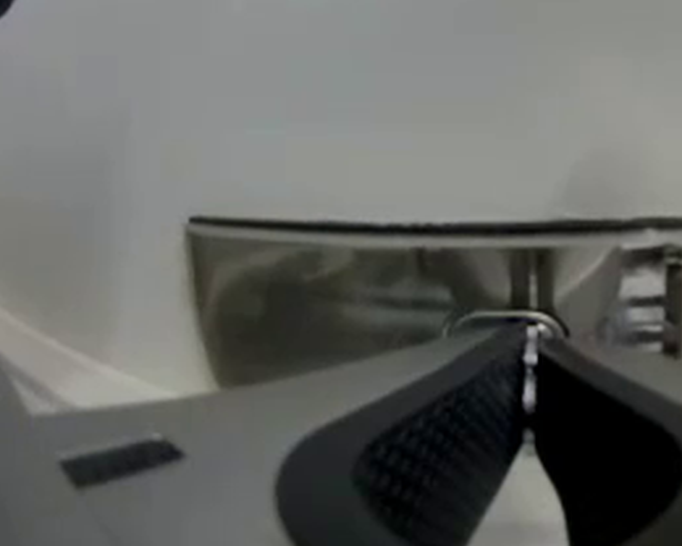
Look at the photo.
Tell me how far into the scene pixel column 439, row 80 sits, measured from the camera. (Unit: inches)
4 in
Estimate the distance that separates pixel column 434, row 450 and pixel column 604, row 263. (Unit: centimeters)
6 cm
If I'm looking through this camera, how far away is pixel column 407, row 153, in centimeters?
12 cm
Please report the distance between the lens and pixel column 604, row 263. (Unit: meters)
0.09 m
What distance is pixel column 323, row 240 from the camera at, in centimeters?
13 cm
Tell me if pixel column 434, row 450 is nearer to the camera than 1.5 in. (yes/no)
no
